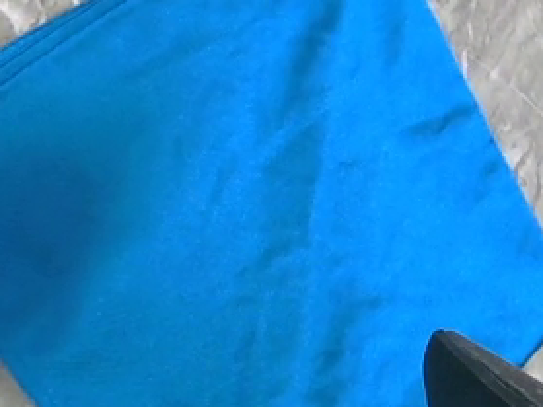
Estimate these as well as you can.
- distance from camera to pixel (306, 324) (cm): 32
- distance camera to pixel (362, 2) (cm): 35
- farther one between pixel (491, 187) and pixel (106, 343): pixel (491, 187)
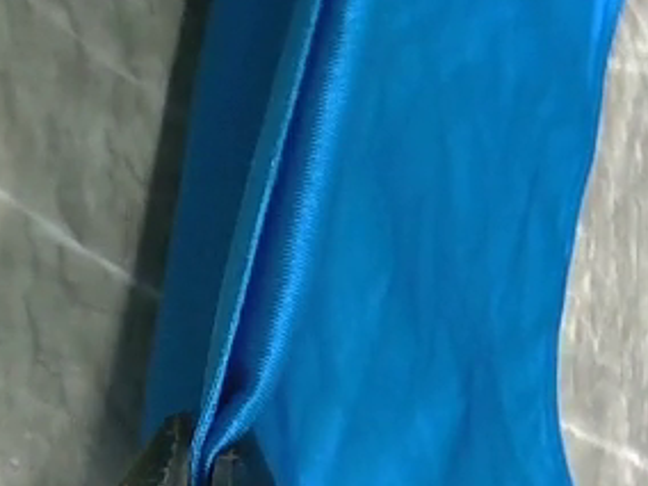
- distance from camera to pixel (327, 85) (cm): 20
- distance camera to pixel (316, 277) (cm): 24
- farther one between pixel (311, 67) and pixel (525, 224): pixel (525, 224)
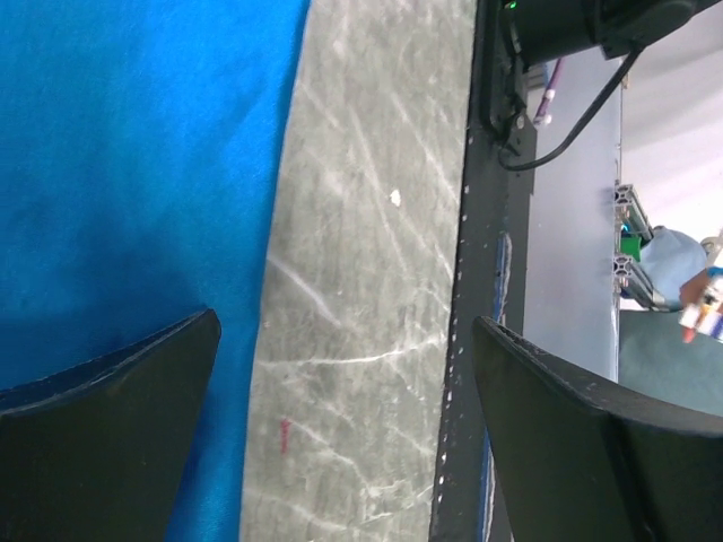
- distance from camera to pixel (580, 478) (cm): 8
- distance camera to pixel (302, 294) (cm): 19
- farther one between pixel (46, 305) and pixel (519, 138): pixel (519, 138)
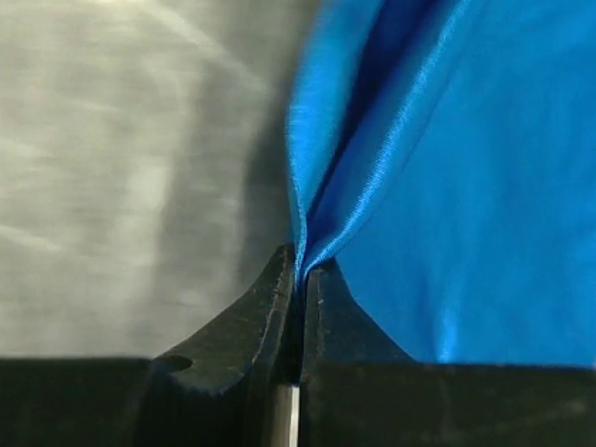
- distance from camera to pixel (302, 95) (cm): 17
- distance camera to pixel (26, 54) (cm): 15
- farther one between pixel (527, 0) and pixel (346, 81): pixel (527, 0)
